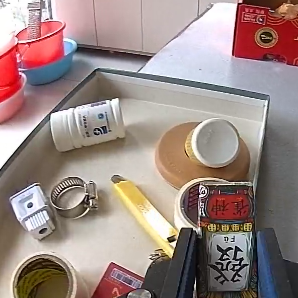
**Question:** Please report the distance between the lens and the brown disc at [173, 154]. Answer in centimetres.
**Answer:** approximately 26.3 centimetres

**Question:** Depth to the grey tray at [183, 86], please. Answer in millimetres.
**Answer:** approximately 331 millimetres

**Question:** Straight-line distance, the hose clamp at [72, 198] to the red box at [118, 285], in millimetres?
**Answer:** approximately 100 millimetres

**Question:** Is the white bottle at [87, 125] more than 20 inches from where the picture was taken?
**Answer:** no

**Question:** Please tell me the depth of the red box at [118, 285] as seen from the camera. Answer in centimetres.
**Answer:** approximately 17.7 centimetres

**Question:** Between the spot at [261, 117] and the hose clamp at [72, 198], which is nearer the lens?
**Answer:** the hose clamp at [72, 198]

